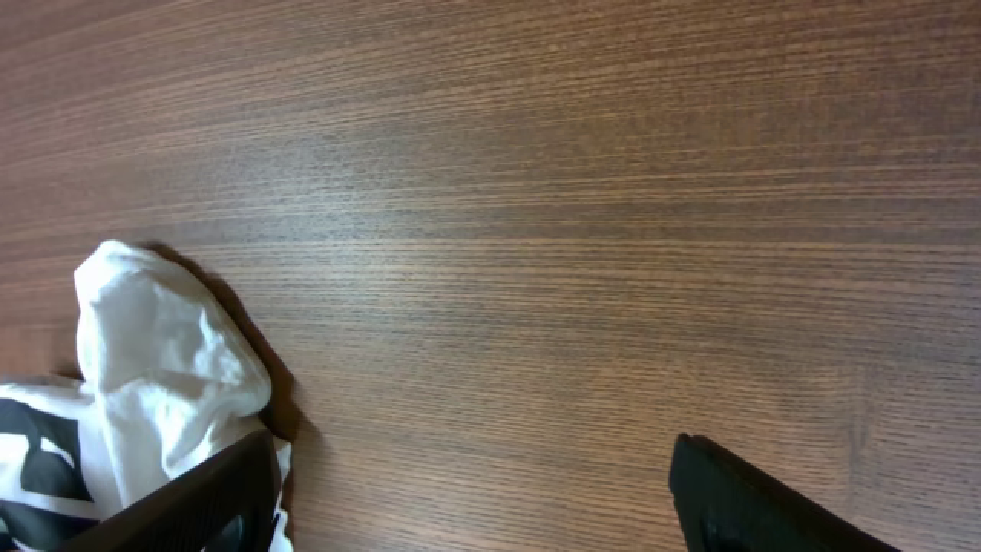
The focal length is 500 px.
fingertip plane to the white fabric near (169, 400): 12.5 centimeters
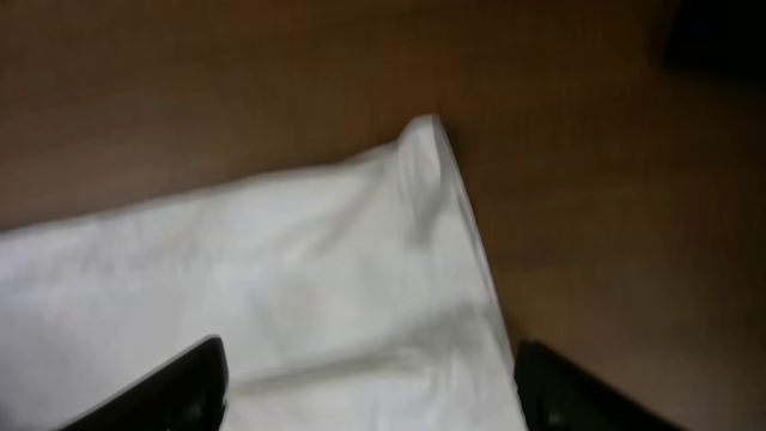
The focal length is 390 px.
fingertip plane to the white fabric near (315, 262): 15.0 centimeters
